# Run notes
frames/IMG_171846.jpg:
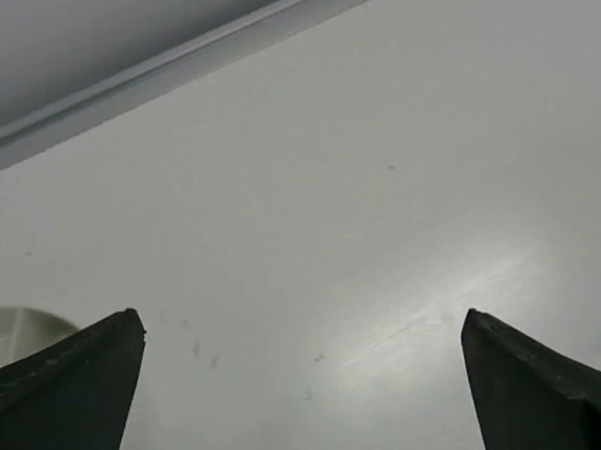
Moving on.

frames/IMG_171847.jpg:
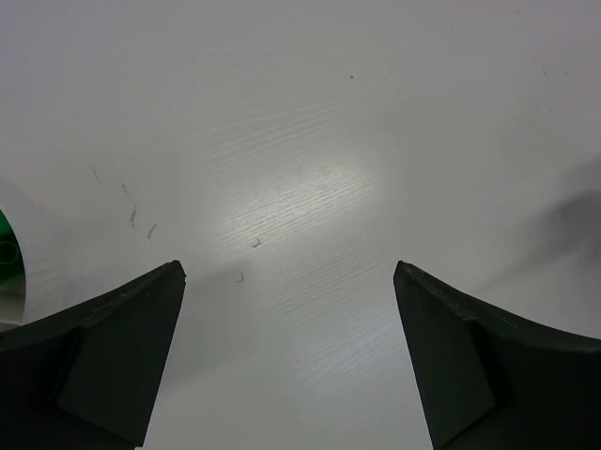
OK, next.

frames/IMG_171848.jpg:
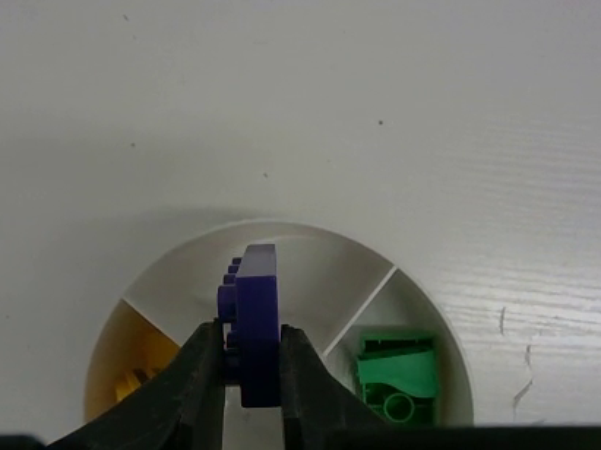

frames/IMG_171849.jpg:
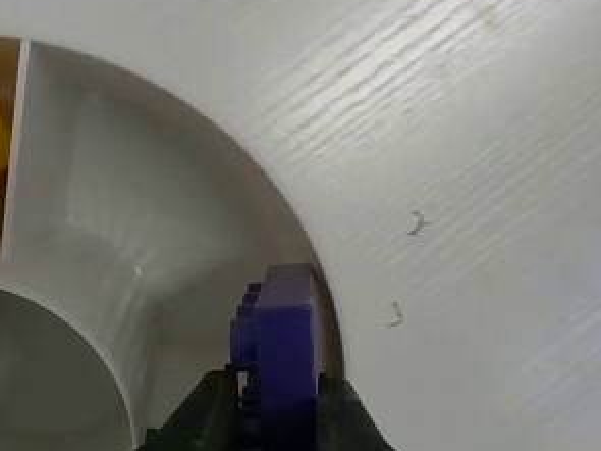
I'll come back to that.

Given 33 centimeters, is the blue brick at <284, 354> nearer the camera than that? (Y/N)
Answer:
Y
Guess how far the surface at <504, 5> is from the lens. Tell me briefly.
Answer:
26.2 centimeters from the camera.
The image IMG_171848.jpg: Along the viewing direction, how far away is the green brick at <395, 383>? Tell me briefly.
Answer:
Roughly 22.9 centimeters.
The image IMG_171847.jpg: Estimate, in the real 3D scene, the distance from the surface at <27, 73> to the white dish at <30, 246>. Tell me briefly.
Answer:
About 12.1 centimeters, straight-line.
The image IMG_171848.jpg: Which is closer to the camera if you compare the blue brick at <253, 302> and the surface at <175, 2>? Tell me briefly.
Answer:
The blue brick at <253, 302> sits closer.
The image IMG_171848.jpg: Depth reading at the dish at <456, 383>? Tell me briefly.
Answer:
The dish at <456, 383> sits about 21.6 centimeters away.
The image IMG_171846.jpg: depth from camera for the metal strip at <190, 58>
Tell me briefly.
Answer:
The metal strip at <190, 58> sits about 53.1 centimeters away.
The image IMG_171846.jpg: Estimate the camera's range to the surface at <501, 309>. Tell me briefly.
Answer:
The surface at <501, 309> sits about 46.2 centimeters away.
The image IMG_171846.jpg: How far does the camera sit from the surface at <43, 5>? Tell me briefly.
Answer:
About 42.8 centimeters from the camera.
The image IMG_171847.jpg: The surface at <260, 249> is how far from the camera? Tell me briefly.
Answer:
Depth: 30.6 centimeters.
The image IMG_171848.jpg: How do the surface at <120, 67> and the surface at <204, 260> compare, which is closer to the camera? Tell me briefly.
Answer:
Going with the surface at <204, 260>.
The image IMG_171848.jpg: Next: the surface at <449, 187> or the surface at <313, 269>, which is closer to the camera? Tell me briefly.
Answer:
It's the surface at <313, 269>.
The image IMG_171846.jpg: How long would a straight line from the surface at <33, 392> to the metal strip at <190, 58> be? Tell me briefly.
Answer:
Around 47.5 centimeters, point to point.
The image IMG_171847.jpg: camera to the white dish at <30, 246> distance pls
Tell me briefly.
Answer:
25.2 centimeters.
